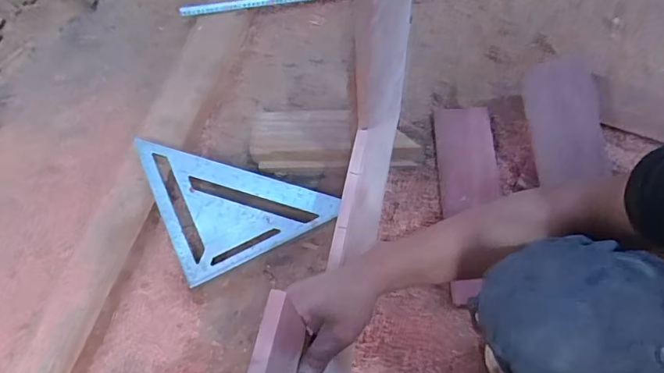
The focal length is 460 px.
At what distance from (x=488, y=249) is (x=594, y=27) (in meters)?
0.69

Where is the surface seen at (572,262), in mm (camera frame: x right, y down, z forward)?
(161, 51, 311)

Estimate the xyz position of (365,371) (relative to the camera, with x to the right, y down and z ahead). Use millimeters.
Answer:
(48, 261, 656)

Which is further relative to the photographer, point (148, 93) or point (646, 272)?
point (148, 93)

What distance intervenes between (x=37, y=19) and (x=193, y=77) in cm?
52.0

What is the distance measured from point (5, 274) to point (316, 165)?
0.56 metres

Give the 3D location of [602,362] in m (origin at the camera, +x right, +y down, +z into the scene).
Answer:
(0.166, 0.108, 0.285)

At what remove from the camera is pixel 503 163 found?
0.77 m

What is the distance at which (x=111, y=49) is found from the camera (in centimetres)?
103.6

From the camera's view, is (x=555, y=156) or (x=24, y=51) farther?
(x=24, y=51)

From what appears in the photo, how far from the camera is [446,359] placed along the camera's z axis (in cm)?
65.4

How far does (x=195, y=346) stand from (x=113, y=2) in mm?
839

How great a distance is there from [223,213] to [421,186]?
0.34 metres

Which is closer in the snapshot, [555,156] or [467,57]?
[555,156]

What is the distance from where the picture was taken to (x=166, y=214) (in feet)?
2.55

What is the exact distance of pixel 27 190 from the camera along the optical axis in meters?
0.88

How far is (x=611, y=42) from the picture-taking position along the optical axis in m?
0.87

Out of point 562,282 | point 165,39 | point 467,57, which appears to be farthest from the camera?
point 165,39

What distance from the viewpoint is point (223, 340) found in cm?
71.5

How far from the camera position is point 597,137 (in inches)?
29.89

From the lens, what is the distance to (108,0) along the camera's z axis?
3.641 ft

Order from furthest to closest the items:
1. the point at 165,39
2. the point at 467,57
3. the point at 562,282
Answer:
the point at 165,39
the point at 467,57
the point at 562,282

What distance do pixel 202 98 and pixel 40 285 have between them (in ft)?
1.42
